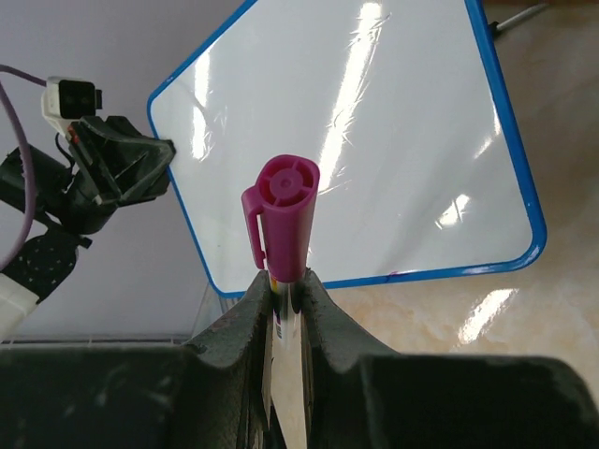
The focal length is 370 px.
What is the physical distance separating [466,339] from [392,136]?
5.94 inches

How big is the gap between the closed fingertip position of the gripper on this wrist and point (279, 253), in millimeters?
54

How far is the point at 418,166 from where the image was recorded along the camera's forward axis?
211 mm

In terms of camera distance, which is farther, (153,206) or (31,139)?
(153,206)

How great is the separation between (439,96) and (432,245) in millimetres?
85

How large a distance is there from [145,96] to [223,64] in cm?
33.6

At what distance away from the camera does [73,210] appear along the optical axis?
0.410 meters

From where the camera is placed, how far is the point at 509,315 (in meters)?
0.230

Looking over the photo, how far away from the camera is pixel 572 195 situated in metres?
0.207

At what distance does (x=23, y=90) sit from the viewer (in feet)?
1.635

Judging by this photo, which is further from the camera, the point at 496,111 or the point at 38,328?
the point at 38,328

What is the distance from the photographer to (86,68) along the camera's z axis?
1.667 ft

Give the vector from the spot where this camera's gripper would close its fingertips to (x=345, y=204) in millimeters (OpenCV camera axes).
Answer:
(36, -36, 107)

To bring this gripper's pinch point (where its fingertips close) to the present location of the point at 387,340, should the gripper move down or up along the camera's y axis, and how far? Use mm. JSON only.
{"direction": "down", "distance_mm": 79}

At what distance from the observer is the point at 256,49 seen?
0.255 metres

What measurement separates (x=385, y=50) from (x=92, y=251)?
2.170 feet

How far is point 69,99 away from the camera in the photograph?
39.2 centimetres

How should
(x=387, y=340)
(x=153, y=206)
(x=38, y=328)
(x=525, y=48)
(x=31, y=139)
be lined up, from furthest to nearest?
(x=38, y=328) > (x=153, y=206) > (x=31, y=139) > (x=387, y=340) > (x=525, y=48)

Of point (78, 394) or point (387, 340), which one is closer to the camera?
point (78, 394)

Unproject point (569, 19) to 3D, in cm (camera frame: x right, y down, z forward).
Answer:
(16.3, -12.6, 21.9)

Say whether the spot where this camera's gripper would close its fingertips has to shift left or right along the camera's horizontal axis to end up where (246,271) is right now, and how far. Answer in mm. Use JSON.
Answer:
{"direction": "left", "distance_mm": 44}

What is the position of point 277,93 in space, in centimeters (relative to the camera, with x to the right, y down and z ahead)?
(-1.5, -9.5, 25.9)

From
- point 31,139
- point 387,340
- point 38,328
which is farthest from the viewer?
point 38,328

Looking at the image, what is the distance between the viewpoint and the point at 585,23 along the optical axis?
212mm

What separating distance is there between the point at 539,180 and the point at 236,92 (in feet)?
0.717

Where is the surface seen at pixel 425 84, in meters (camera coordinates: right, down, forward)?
(0.067, -0.076, 0.192)

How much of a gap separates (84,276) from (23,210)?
33.5cm
